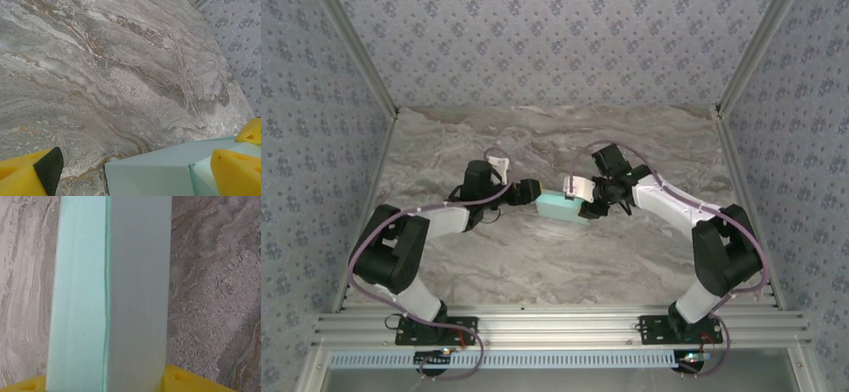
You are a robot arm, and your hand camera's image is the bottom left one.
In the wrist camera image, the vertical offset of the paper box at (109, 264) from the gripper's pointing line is 4.7 cm up.
